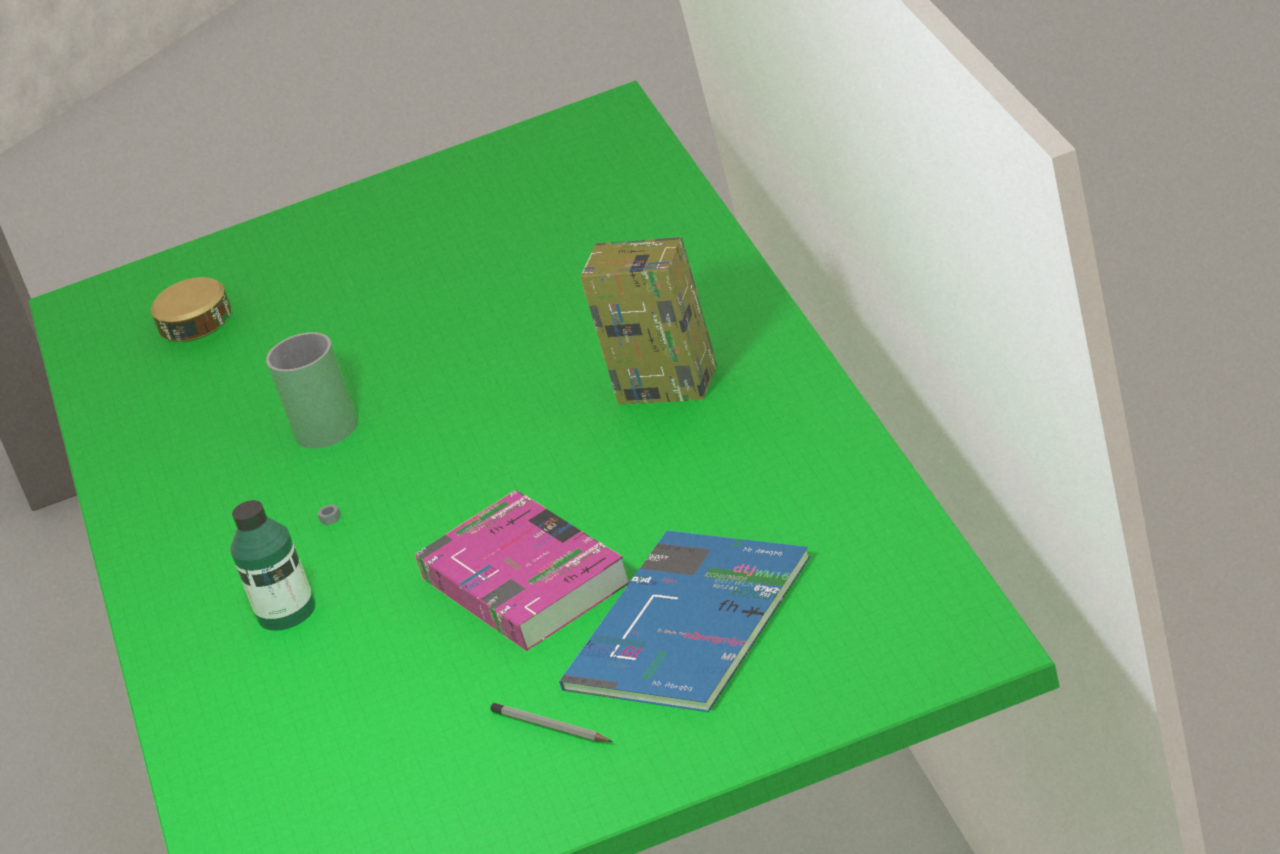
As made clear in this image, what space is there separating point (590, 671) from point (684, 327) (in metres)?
0.435

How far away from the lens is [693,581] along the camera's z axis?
2777 mm

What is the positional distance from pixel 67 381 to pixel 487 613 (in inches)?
30.96

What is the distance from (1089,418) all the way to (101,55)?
4066 millimetres

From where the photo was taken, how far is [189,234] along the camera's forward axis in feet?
18.436

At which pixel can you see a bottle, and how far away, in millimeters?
[270,569], 2851 millimeters

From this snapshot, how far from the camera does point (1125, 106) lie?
5.184m

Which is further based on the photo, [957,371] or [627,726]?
[957,371]

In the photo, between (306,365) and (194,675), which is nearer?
(194,675)

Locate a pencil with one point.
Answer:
(548,723)

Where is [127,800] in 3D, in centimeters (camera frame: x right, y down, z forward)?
(-72.0, 52.5, 427.9)

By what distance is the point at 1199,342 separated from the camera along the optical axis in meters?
4.563

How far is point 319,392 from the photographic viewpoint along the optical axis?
3.102 m

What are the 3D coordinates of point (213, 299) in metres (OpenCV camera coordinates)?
(-0.472, -0.141, 3.375)

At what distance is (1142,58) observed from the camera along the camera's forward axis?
5304 mm

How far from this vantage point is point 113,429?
3.267 metres

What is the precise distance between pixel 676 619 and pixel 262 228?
1030mm

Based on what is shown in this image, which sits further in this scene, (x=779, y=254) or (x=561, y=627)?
(x=779, y=254)

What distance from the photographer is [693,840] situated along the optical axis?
12.882ft
